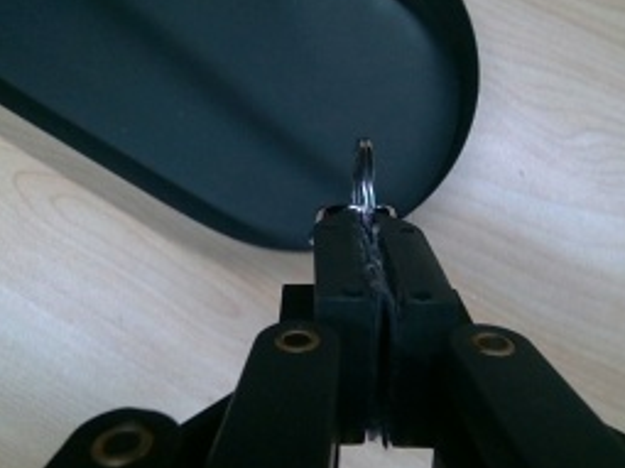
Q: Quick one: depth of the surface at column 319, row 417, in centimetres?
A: 6.0 centimetres
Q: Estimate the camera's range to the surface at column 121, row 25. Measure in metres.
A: 0.259 metres
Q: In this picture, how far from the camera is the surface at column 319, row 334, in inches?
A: 3.0 inches
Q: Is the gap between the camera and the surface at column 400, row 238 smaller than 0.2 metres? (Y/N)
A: Y
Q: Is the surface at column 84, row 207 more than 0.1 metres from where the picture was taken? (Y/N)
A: Y
